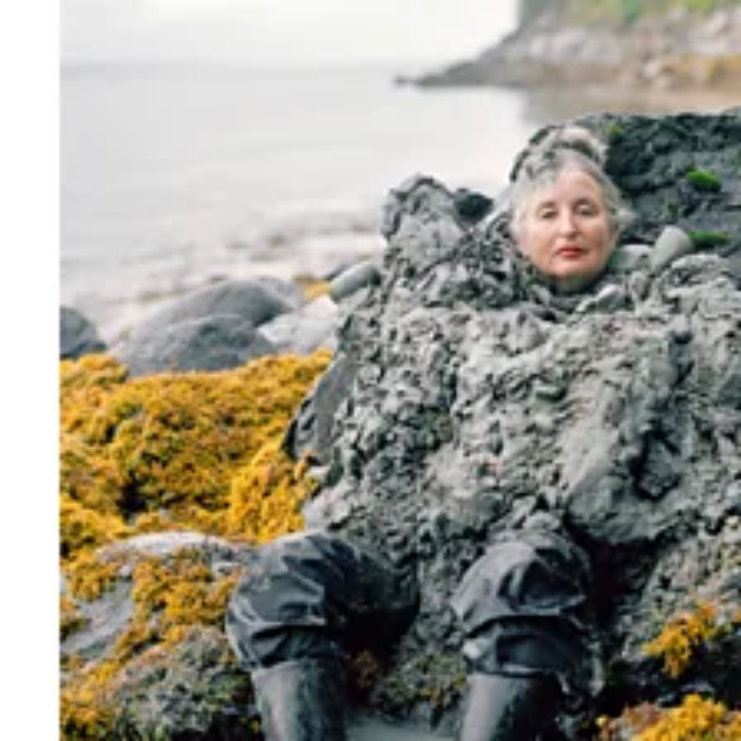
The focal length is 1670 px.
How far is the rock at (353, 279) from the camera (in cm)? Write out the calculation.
Opposite edges: (327, 294), (379, 265)
Physical span ≈ 16.9 cm
Span in the image = √((379 - 327)² + (294 - 265)²) = 60 px
Depth = focal length × physical span / span in the image = 1670 × 16.9 / 60 = 470.4 cm
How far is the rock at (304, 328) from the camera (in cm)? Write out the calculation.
Opposite edges: (269, 342), (340, 308)
Physical span ≈ 34.2 cm
Span in the image = √((340 - 269)² + (342 - 308)²) = 79 px
Depth = focal length × physical span / span in the image = 1670 × 34.2 / 79 = 723.0 cm
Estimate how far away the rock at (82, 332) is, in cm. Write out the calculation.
Opposite edges: (69, 306), (69, 359)
Physical span ≈ 24.4 cm
Span in the image = 359 - 306 = 53 px
Depth = focal length × physical span / span in the image = 1670 × 24.4 / 53 = 768.8 cm
